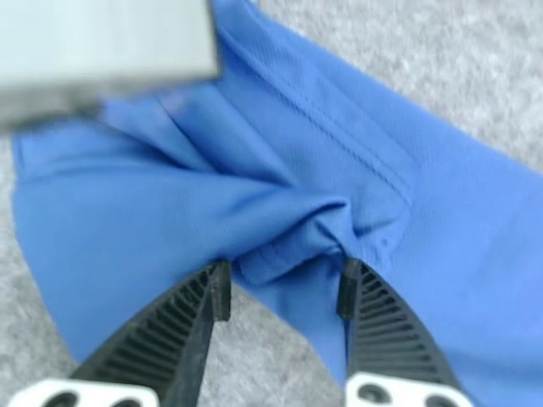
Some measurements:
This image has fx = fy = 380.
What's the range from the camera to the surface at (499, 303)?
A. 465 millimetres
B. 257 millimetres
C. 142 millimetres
C
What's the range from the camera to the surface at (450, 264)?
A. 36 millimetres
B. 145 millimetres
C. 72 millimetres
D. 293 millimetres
B
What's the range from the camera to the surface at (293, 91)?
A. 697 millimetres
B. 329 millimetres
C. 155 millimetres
C
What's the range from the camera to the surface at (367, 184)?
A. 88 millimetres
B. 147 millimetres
B
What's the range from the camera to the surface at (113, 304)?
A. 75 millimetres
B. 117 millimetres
B
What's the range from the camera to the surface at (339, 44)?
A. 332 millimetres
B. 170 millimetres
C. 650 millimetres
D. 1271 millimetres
B
